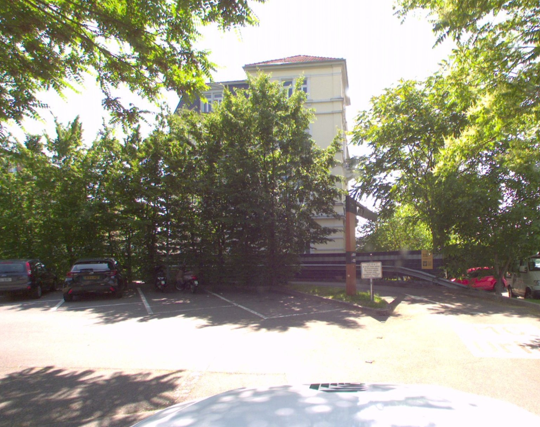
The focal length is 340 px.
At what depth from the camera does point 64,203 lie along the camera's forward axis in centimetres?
1744

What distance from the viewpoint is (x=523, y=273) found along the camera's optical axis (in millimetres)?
10944

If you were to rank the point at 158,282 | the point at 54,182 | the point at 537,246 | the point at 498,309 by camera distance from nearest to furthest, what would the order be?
the point at 498,309
the point at 537,246
the point at 158,282
the point at 54,182

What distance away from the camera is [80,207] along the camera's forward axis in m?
17.3

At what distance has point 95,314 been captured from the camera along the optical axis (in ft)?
34.0

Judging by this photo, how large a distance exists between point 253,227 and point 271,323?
769 cm

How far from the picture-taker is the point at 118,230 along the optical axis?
1762 centimetres

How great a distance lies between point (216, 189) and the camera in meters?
14.8

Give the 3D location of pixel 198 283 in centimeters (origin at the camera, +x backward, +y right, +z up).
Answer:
(-1386, -264, -272)

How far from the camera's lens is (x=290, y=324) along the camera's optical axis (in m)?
7.66

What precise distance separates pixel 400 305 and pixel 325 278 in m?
8.41

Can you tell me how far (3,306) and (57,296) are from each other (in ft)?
7.15

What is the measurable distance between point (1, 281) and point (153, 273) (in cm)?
472

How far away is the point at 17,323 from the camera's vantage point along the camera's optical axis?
953 cm

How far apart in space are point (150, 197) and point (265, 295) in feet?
21.8

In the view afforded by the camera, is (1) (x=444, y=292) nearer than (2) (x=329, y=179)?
Yes

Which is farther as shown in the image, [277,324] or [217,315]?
[217,315]

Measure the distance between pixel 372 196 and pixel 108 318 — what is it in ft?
39.3

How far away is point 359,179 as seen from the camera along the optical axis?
15.4 m

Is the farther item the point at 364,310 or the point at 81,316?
the point at 81,316

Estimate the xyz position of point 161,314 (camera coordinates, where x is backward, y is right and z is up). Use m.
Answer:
(-9.75, -2.84, -2.75)

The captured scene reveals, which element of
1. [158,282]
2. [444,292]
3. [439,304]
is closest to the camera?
[439,304]

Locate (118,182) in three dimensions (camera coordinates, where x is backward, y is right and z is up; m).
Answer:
(-15.71, -5.98, 1.13)
